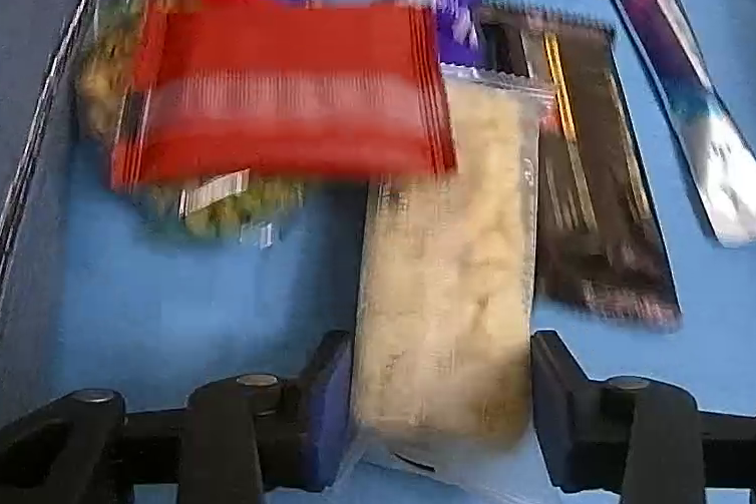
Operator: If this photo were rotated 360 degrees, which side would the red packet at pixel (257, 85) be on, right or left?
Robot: left
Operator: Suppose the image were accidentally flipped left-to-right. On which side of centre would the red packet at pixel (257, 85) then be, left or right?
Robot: right
